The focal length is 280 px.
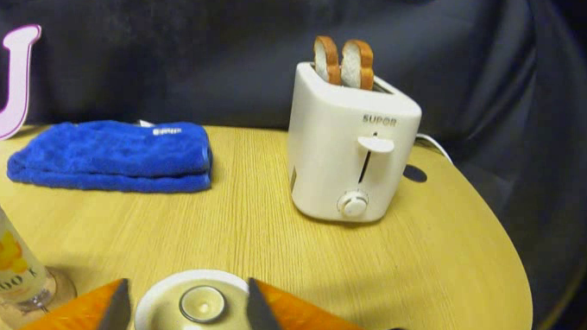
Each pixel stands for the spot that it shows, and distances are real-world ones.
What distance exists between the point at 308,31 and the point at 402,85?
209 mm

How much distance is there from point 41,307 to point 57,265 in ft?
0.23

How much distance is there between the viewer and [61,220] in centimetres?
24.7

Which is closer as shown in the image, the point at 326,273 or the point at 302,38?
the point at 326,273

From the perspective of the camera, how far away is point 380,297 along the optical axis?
247mm

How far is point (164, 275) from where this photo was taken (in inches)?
8.97

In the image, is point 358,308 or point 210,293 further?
point 358,308

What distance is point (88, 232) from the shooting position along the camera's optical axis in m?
0.24

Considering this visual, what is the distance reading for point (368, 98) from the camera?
0.904 feet

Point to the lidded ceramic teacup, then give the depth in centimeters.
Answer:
(197, 317), 13.8 centimeters

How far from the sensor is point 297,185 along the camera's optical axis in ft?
1.11

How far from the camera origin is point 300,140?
0.34 m

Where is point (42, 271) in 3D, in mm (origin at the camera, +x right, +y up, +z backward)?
(-205, -111, -148)

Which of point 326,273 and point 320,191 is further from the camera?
point 320,191

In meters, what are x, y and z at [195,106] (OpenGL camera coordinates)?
(-0.185, 0.131, -0.503)

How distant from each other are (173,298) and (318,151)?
8.26 inches

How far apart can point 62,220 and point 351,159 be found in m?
0.35

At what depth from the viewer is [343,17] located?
432 millimetres
